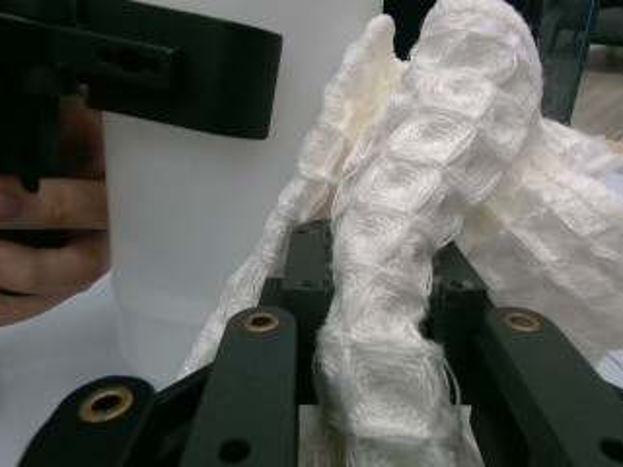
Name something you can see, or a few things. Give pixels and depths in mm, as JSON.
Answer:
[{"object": "cloth", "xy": [427, 195], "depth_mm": 83}]

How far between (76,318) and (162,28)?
0.217m

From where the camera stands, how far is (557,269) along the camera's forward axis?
100 millimetres

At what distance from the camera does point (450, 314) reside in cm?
7.6

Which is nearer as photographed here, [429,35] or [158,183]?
[429,35]

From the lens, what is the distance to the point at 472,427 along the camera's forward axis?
78 mm

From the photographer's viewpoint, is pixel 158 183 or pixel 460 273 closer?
pixel 460 273

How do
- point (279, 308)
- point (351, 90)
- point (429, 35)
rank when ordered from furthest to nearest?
point (351, 90) → point (429, 35) → point (279, 308)

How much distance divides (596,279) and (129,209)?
0.477 ft

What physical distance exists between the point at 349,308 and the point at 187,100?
83mm

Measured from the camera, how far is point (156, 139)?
0.457ft

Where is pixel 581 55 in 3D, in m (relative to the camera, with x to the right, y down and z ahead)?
(1.091, -0.721, 1.647)

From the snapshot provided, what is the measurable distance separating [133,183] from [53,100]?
0.034 meters

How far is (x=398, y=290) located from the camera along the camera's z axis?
0.078 metres

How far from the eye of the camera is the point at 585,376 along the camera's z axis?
58mm

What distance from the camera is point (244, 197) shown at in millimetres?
150

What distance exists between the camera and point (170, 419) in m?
0.065

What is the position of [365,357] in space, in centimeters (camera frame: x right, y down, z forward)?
(0.9, 2.1, 7.3)
